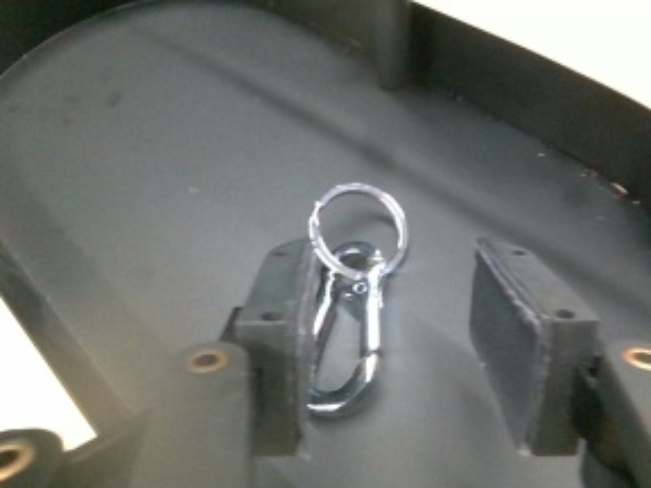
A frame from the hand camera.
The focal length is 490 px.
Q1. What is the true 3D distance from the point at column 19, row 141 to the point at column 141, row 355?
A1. 11.4 centimetres

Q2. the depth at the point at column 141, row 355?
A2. 14.0 centimetres

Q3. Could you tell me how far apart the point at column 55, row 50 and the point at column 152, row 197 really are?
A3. 11.1 centimetres

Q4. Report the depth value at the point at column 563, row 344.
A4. 6.9 centimetres

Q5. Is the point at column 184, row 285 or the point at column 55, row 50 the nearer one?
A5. The point at column 184, row 285

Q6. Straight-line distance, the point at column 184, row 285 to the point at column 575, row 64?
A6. 17.3 centimetres

